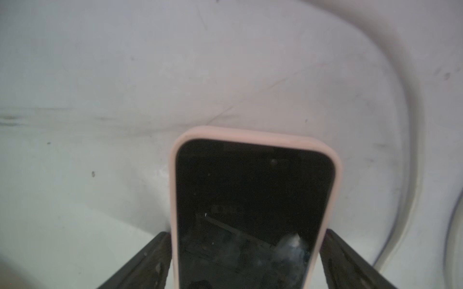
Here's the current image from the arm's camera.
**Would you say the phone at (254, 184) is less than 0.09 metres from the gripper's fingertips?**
Yes

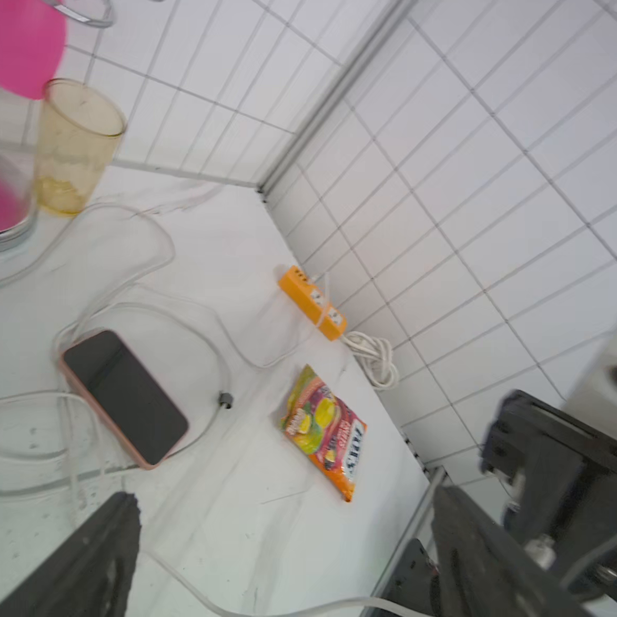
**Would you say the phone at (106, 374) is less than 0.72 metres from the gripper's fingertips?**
Yes

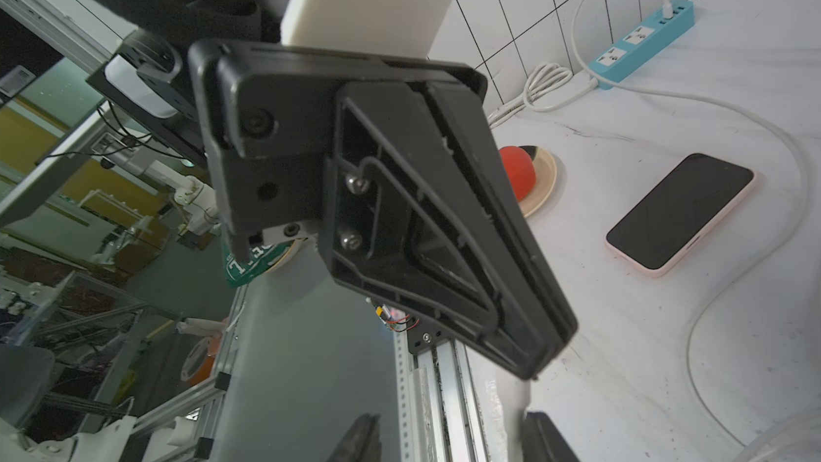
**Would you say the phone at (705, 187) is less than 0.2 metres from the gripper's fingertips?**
No

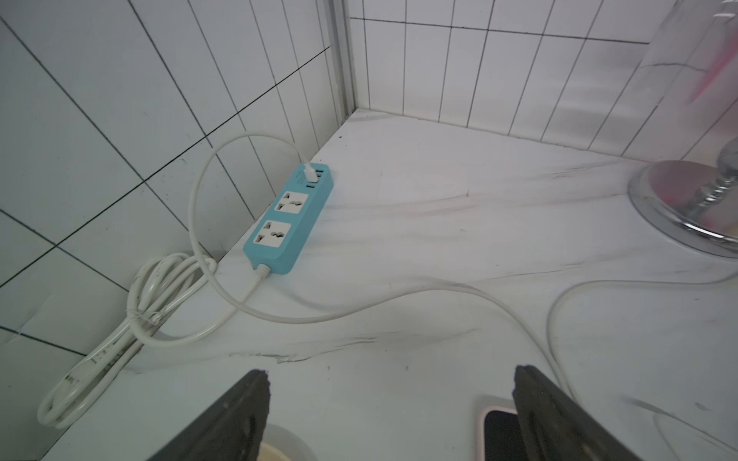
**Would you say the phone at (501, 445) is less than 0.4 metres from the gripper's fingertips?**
Yes

